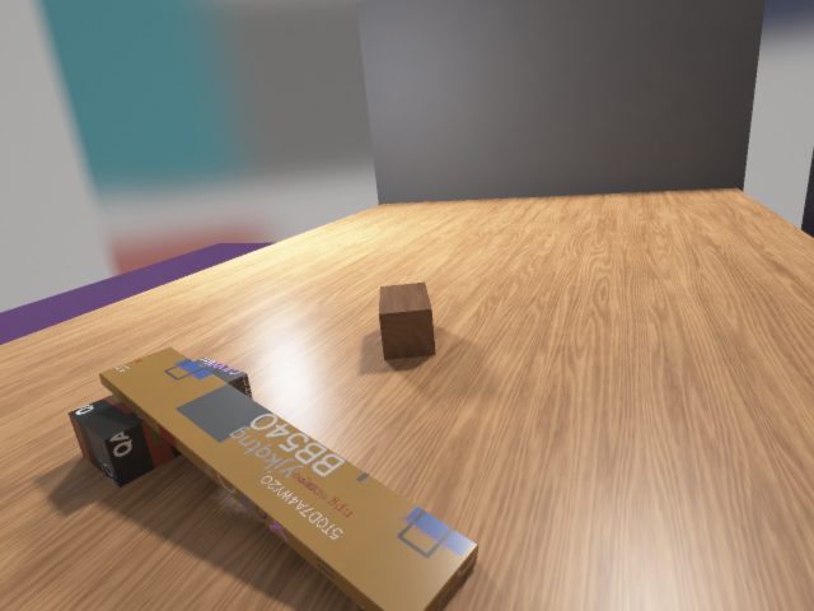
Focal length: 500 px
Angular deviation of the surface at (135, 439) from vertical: 0°
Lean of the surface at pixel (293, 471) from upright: 81°
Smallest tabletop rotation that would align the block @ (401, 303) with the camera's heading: 0°
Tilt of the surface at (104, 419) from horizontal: 0°
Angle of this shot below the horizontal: 18°
